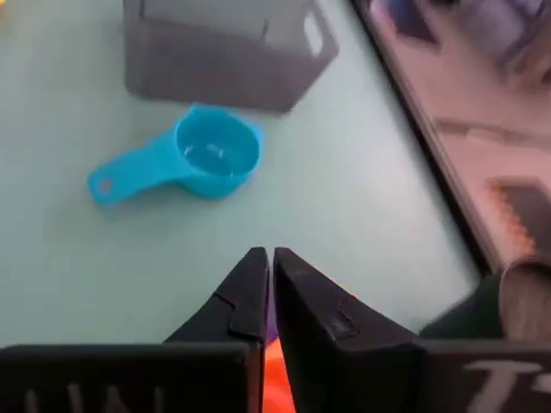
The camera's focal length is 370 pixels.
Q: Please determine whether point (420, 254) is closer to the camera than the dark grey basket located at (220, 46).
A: No
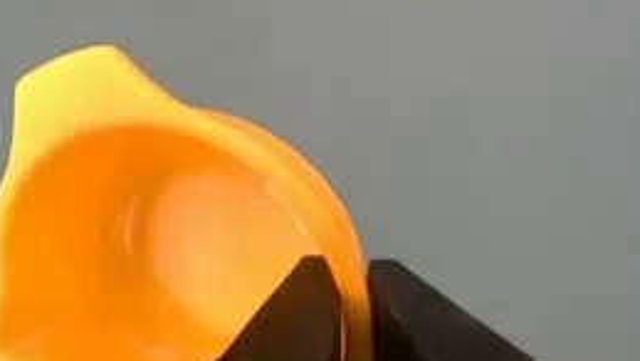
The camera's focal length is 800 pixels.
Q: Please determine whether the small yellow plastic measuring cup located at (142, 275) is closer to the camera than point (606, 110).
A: Yes
